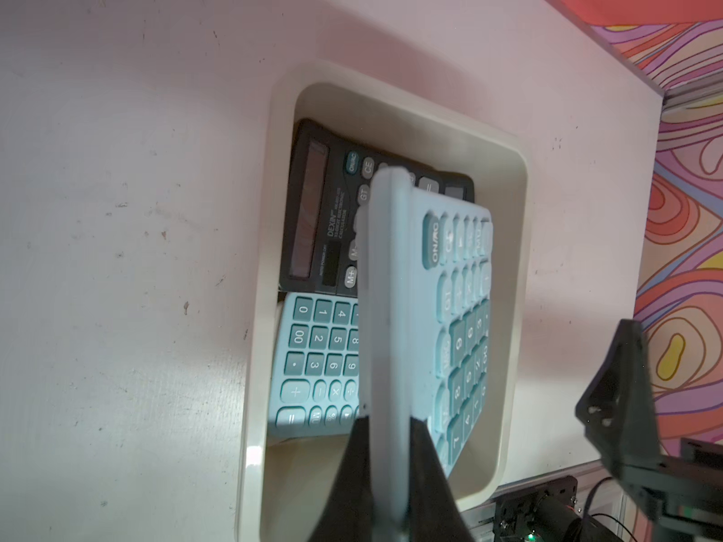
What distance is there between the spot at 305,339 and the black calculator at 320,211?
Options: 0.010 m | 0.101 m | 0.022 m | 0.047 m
0.101 m
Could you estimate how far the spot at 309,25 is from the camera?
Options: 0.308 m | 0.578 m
0.308 m
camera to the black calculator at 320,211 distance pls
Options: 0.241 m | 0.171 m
0.241 m
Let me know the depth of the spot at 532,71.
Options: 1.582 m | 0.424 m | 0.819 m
0.424 m
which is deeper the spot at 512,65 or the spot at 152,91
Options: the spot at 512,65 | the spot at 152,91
the spot at 512,65
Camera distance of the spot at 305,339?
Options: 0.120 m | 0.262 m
0.262 m
